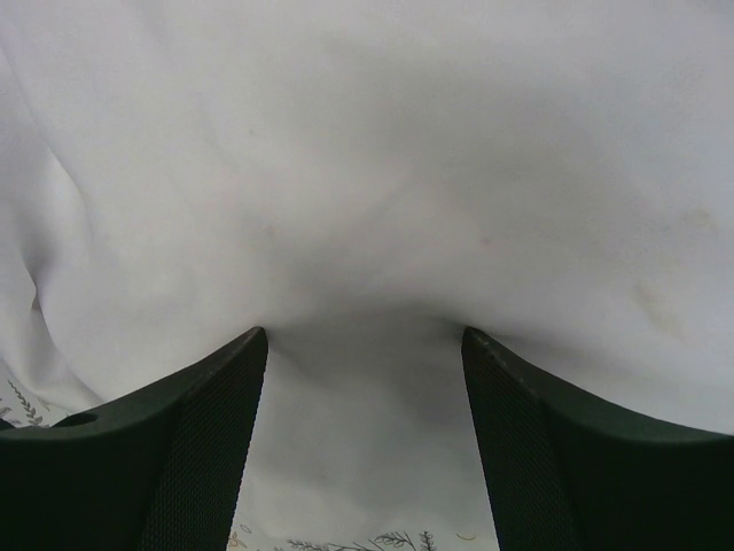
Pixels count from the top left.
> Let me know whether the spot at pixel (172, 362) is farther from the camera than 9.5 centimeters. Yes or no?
yes
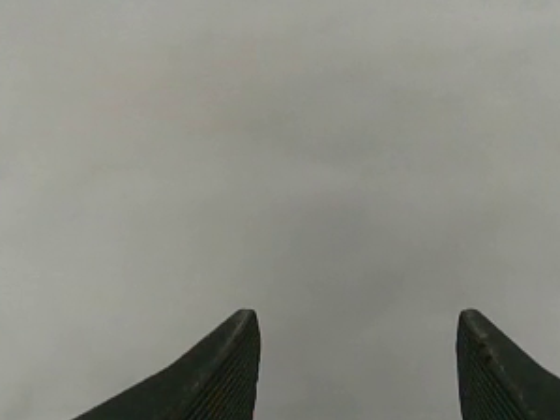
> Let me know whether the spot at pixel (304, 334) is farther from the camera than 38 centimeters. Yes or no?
no
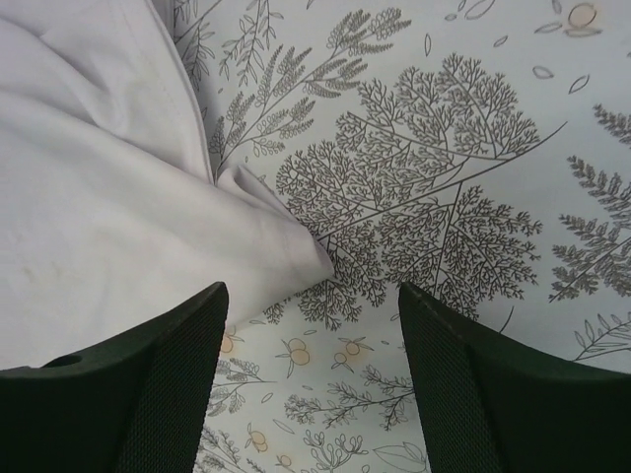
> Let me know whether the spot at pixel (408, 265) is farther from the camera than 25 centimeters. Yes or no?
no
